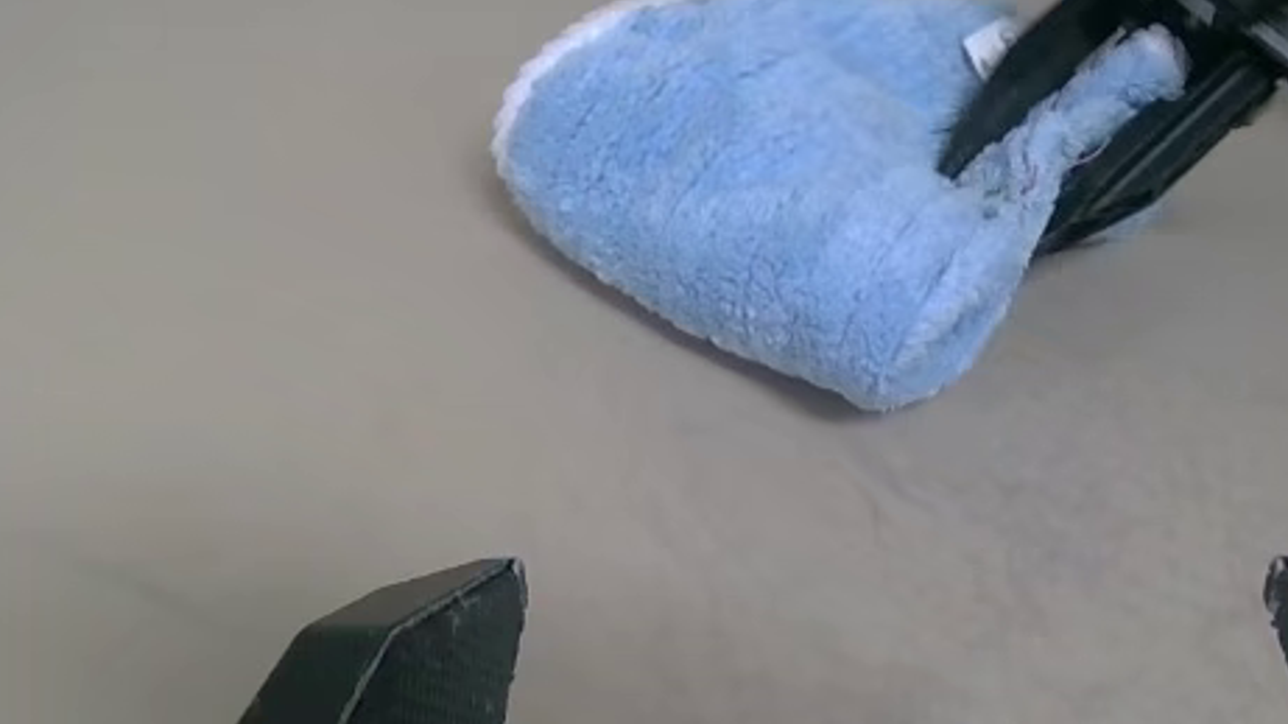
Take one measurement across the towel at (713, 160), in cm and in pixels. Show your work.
Actual size ≈ 12.4 cm
Opposite edges: (497, 117), (1042, 226)
Size in the image = √((1042 - 497)² + (226 - 117)²) = 556 px
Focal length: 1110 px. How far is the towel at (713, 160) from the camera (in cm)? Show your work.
Distance from the camera = focal length · actual size / size in the image = 1110 · 12.4 / 556 = 24.8 cm
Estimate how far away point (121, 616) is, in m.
0.171
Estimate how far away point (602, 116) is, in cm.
23.9
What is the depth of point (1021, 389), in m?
0.251
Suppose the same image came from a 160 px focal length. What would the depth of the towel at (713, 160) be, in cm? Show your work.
Distance from the camera = focal length · actual size / size in the image = 160 · 12.4 / 556 = 3.6 cm
